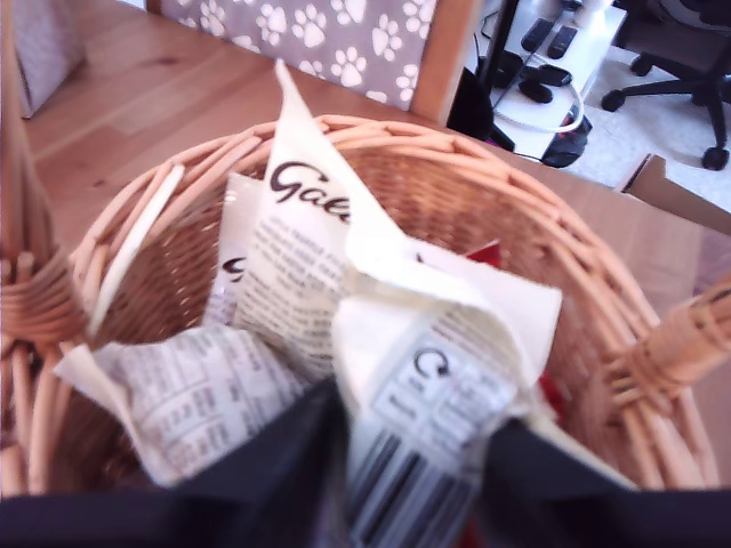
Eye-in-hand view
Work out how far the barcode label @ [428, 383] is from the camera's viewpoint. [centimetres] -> approximately 9.1 cm
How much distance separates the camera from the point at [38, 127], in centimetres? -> approximately 37.5 cm
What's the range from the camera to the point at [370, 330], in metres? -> approximately 0.099 m
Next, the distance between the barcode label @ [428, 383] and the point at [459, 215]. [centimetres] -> approximately 13.1 cm
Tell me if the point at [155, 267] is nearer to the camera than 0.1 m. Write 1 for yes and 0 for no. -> 0
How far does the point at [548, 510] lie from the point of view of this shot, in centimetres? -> approximately 7.2 cm
